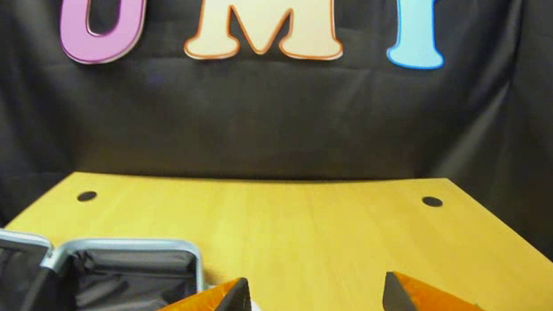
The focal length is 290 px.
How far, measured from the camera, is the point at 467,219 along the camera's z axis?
0.512 meters

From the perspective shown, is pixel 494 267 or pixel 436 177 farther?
pixel 436 177

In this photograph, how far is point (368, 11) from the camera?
0.552 m

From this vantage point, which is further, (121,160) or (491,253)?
(121,160)

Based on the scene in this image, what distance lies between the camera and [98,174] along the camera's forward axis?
0.716 metres

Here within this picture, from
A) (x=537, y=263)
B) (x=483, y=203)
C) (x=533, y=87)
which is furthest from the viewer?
(x=483, y=203)

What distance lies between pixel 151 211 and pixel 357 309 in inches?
17.59

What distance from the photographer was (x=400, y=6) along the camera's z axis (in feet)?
1.795

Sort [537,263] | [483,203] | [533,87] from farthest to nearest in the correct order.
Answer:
[483,203], [533,87], [537,263]

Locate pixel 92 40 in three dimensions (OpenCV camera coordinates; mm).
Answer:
(-449, -306, 531)

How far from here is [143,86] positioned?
0.603 m

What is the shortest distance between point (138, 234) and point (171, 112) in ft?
1.056

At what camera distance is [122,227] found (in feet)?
1.614

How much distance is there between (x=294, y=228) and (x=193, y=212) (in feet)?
0.691

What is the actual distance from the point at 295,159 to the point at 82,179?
1.988 ft

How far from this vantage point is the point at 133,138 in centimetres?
66.8

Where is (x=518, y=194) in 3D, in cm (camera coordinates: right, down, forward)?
(68.7, 12.6, 59.9)

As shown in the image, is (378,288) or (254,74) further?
(254,74)

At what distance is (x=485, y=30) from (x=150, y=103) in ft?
2.921

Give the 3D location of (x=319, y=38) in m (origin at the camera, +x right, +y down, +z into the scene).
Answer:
(0.087, -0.289, 0.573)

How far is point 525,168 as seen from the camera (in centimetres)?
57.9

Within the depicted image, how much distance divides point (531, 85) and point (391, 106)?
43.6cm

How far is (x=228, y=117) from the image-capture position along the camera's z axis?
64.8 cm
